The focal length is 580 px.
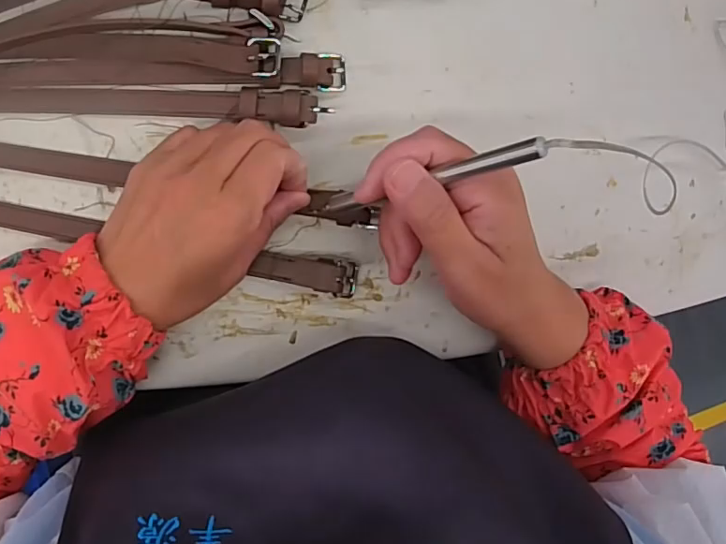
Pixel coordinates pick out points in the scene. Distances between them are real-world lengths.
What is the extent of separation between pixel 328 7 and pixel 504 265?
0.580 ft

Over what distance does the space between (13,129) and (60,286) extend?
4.53 inches

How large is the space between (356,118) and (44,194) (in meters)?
0.19

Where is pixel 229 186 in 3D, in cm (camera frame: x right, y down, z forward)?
(-6.2, -4.0, 26.0)

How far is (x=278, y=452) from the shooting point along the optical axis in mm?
247

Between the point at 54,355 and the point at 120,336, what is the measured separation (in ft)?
0.11

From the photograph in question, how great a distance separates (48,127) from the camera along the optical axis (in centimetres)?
29.1

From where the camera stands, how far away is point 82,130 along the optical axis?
0.29 m

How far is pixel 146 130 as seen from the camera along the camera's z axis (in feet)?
0.99

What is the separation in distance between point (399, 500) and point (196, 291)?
0.14 meters

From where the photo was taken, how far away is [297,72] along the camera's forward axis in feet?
0.99

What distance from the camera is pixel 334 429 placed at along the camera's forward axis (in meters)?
0.26

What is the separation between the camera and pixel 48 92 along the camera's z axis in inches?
11.28

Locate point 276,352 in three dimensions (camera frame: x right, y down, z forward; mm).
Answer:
(-50, 48, 336)

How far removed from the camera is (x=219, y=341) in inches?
13.05

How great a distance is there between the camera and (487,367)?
36.6 cm

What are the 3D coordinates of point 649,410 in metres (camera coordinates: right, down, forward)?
(0.182, 0.087, 0.318)
